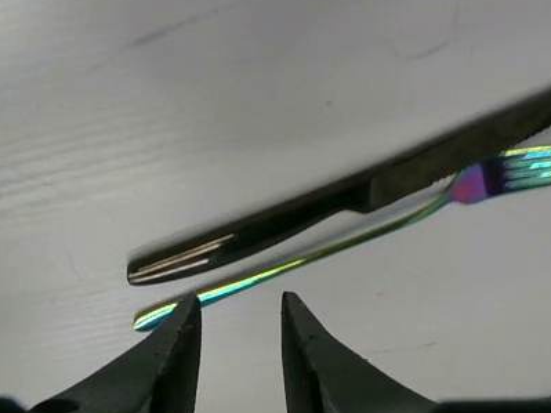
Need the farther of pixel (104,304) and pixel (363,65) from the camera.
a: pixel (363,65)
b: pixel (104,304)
b
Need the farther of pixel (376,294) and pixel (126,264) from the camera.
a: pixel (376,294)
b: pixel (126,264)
a
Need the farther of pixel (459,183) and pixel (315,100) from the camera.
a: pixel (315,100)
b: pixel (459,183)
b
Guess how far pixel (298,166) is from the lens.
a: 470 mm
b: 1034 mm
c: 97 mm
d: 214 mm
d
